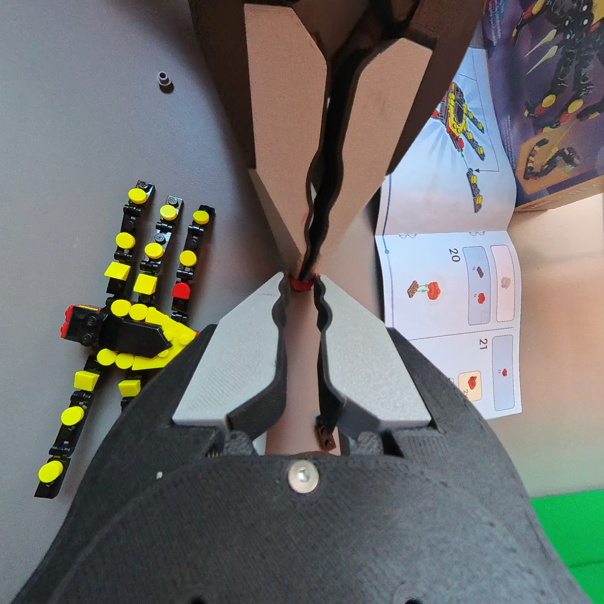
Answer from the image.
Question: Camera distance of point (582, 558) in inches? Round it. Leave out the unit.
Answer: 5

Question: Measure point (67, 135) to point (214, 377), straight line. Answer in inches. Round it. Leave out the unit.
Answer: 6

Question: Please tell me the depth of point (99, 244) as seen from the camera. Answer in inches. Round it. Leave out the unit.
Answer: 5

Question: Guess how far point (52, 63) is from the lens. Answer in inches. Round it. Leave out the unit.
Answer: 5

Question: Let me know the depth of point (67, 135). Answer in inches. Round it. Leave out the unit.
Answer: 5

